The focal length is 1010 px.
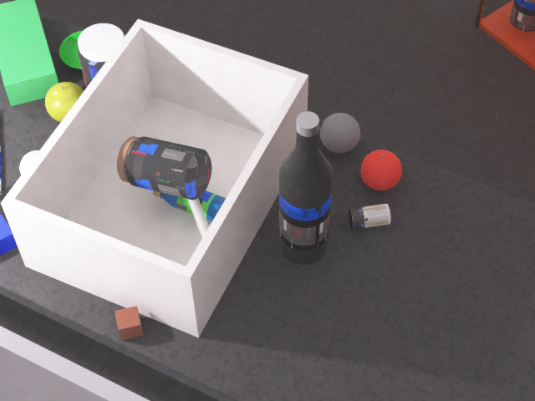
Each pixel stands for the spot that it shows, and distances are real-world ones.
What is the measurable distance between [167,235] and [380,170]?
351 mm

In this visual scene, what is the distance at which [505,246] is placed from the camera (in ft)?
5.182

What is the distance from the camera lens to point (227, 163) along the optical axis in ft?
5.498

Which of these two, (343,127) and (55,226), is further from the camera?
(343,127)

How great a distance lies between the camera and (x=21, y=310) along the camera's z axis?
221.4 cm

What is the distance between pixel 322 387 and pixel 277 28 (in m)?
1.457

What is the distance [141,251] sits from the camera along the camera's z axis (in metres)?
1.379

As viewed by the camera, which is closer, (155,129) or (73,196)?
(73,196)

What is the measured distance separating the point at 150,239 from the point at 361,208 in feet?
1.095

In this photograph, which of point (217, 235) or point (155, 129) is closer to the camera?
point (217, 235)

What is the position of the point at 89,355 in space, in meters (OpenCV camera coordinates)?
(-0.379, 0.329, 2.149)

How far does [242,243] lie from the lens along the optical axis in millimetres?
1537

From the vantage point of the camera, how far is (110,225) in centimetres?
160.6

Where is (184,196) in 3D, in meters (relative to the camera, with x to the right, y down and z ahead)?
(-0.125, -0.006, 1.528)

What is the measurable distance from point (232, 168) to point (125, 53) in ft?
0.835

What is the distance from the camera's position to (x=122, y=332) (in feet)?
4.831

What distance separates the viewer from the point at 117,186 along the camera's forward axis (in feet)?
5.414

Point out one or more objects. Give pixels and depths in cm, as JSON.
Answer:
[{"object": "jar", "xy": [165, 167], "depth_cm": 151.5}, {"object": "bottle", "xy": [305, 195], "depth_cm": 141.5}]
